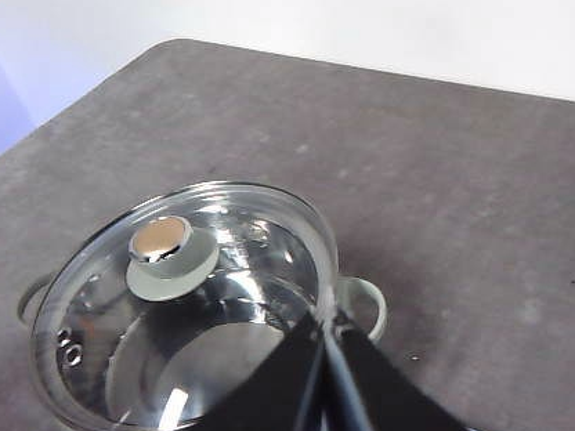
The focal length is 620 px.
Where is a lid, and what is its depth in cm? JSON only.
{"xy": [184, 292], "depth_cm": 42.6}
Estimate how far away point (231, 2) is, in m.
0.994
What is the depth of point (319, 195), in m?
0.735
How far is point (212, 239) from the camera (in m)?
0.457
